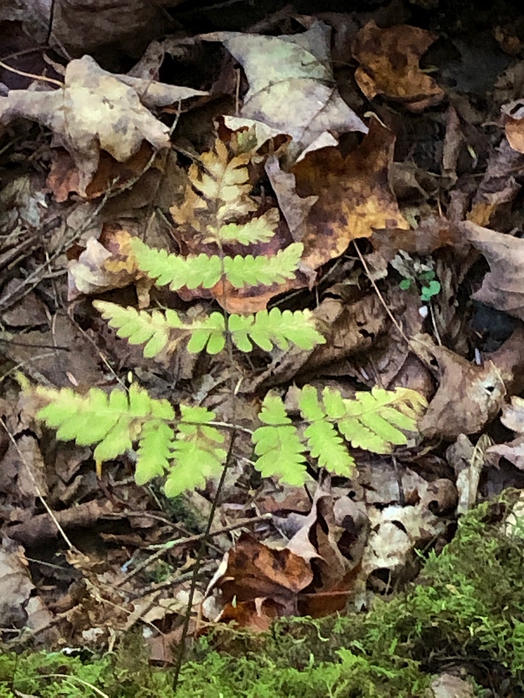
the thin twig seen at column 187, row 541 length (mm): 82
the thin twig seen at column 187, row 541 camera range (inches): 19.7
